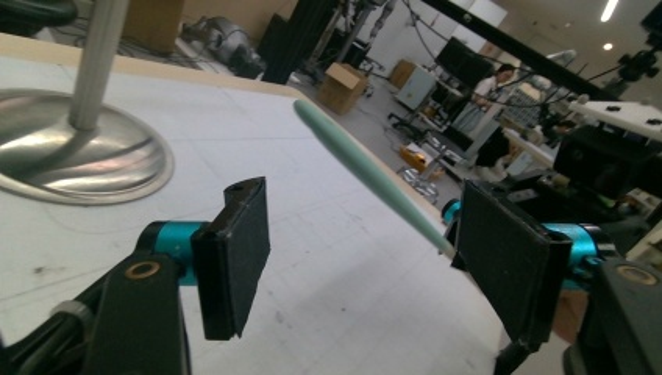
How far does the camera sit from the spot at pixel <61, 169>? 24 centimetres.
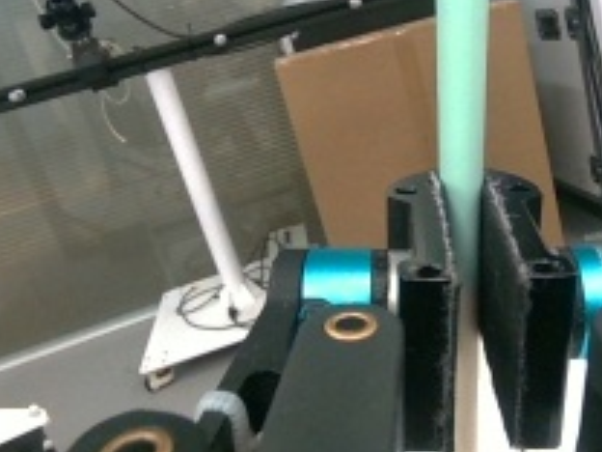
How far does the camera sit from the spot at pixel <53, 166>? 264 centimetres.
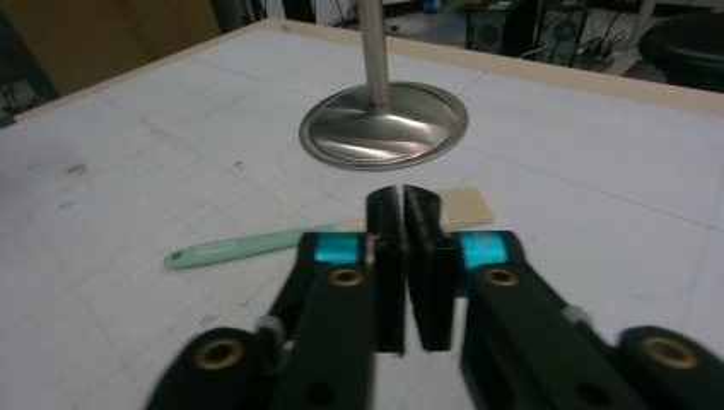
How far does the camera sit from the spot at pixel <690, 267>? 18 centimetres.
